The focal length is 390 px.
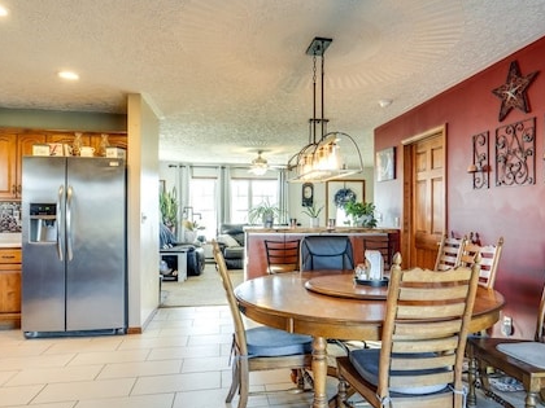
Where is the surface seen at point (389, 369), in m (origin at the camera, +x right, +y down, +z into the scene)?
(0.51, 0.72, 1.65)

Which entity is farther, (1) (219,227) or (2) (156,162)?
(1) (219,227)

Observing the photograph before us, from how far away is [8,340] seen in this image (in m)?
3.95

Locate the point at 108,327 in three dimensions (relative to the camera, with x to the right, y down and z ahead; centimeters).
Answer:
(-164, 125, 405)

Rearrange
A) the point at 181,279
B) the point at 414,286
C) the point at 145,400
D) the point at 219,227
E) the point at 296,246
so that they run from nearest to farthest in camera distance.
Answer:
1. the point at 414,286
2. the point at 145,400
3. the point at 296,246
4. the point at 181,279
5. the point at 219,227

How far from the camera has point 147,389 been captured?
274cm

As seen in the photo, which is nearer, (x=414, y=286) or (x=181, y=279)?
(x=414, y=286)

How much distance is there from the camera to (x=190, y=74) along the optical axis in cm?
355

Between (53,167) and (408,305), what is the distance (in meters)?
3.65

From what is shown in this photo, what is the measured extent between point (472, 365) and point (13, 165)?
4.88 m

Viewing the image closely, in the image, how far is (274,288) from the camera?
2434 mm

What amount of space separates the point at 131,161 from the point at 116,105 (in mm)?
860

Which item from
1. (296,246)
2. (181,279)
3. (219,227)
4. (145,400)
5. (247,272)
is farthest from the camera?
(219,227)

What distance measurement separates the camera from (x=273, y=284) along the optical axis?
2.58 m

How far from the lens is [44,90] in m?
4.07

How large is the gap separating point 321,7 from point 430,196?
103 inches

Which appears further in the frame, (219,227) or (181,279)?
(219,227)

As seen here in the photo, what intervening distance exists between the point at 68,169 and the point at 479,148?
385 centimetres

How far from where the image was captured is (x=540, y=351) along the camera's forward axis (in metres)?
2.01

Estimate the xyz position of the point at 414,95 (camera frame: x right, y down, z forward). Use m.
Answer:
(1.49, -1.13, 4.02)

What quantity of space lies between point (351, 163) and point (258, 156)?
2680 mm

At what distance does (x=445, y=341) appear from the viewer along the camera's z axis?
5.35 ft

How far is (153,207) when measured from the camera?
16.1 feet
